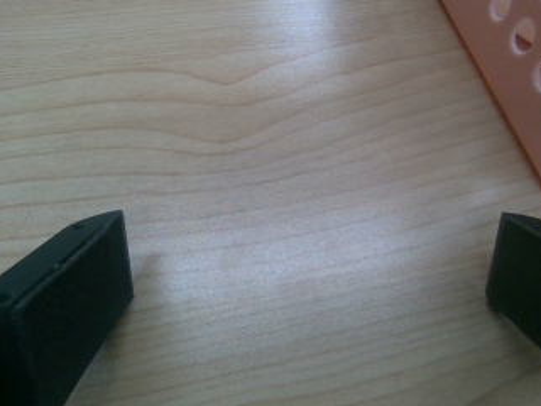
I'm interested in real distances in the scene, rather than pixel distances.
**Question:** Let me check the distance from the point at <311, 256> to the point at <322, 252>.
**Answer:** Straight line: 0.3 centimeters.

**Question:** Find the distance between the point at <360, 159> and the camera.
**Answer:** 11.4 centimeters from the camera.

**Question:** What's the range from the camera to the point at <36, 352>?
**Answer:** That's 5.6 centimeters.

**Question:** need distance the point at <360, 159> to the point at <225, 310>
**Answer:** I'd say 6.0 centimeters.

